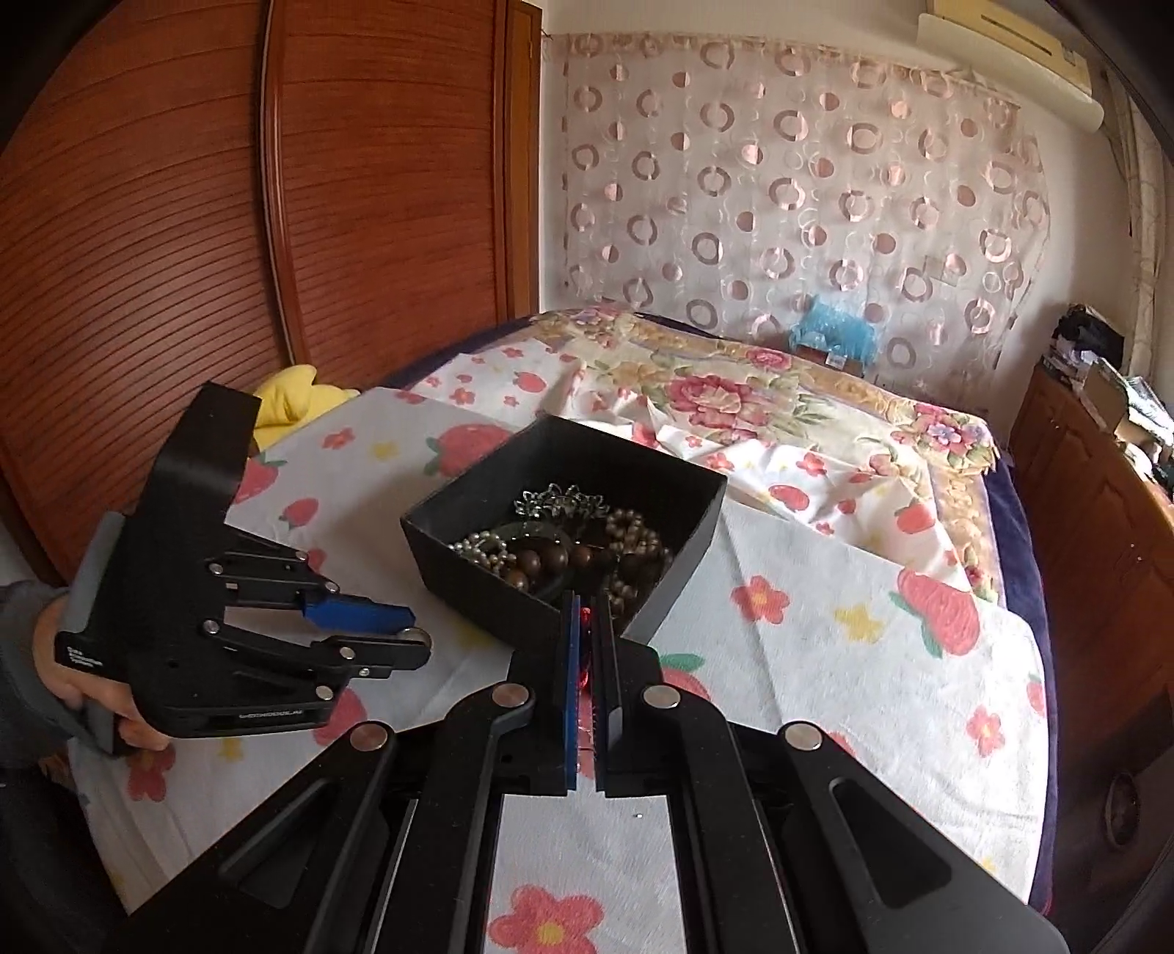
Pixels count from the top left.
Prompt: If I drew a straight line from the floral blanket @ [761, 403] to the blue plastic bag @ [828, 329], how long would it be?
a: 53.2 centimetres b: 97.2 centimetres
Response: b: 97.2 centimetres

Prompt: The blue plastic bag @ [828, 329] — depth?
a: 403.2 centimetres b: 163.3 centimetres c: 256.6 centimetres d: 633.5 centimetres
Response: b: 163.3 centimetres

